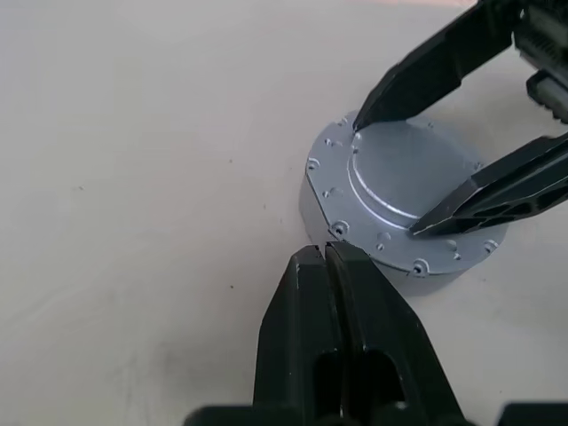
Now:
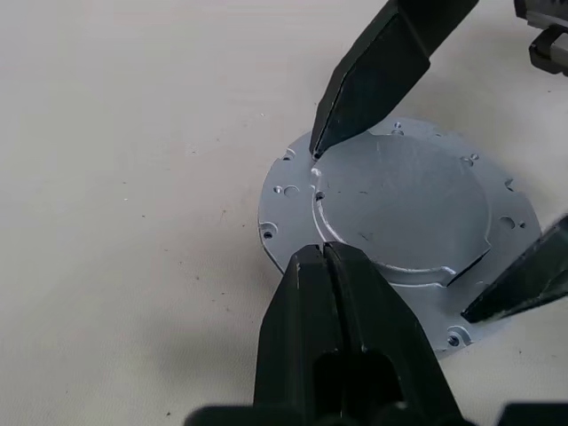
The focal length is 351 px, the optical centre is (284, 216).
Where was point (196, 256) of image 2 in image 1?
[247, 204]
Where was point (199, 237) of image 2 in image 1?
[251, 192]
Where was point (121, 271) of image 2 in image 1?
[189, 200]
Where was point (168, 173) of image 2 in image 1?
[237, 142]
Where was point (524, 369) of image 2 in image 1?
[485, 346]
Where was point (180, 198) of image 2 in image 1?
[243, 162]
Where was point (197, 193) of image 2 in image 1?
[256, 162]
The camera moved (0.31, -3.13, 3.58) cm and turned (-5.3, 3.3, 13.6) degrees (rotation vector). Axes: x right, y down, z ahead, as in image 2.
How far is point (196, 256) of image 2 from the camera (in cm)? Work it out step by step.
Match in image 1: (247, 204)
Lens distortion: small
With the camera's turn undone = (247, 204) rotated by (5.3, -3.3, -13.6) degrees = (221, 183)
Parallax in y = 183 - 256 = -73 px
Pixels from centre = 183 - 216 = -33 px
Depth = (focal length * move down - pixels from centre * move ahead) / parallax = (351 * (-3.13) - (-33) * 3.58) / (-73) = (-1098.63 - (-118.14)) / (-73) = -980.49 / (-73) = 13.4 cm
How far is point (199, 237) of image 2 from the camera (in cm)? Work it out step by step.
Match in image 1: (251, 192)
Lens distortion: small
With the camera's turn undone = (251, 192) rotated by (5.3, -3.3, -13.6) degrees = (222, 170)
Parallax in y = 170 - 237 = -67 px
Pixels from centre = 170 - 216 = -46 px
Depth = (focal length * move down - pixels from centre * move ahead) / parallax = (351 * (-3.13) - (-46) * 3.58) / (-67) = (-1098.63 - (-164.68)) / (-67) = -933.95 / (-67) = 13.9 cm
